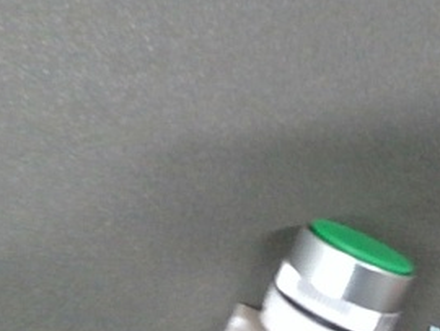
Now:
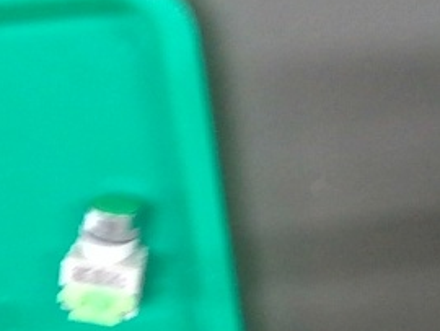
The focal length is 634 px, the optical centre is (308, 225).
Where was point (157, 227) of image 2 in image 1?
out of view
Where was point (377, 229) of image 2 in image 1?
out of view
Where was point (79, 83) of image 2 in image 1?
out of view
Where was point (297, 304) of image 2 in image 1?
out of view
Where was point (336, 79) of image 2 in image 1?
out of view
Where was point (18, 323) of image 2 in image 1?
out of view
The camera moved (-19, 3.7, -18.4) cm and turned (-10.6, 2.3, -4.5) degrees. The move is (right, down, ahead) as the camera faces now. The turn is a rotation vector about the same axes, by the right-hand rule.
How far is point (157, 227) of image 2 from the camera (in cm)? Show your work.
Match in image 1: out of view, so can't triangulate
Depth: about 34.1 cm
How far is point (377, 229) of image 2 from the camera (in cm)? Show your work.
Match in image 1: out of view, so can't triangulate
Depth: about 35.0 cm
